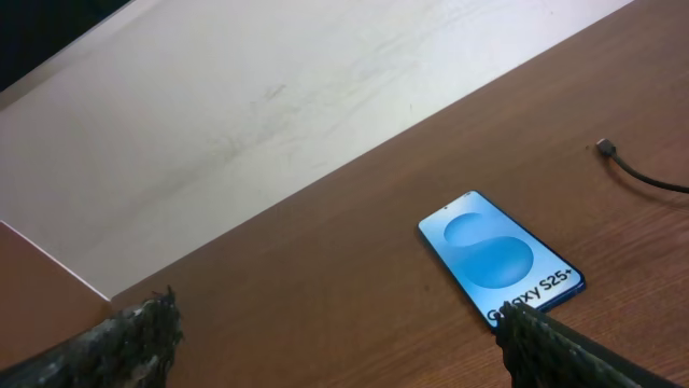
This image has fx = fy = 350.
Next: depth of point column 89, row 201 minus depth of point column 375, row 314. approx. 29.7 centimetres
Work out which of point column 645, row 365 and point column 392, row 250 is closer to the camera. point column 645, row 365
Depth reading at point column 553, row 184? approx. 33.7 centimetres
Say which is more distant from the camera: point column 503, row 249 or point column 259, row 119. point column 259, row 119
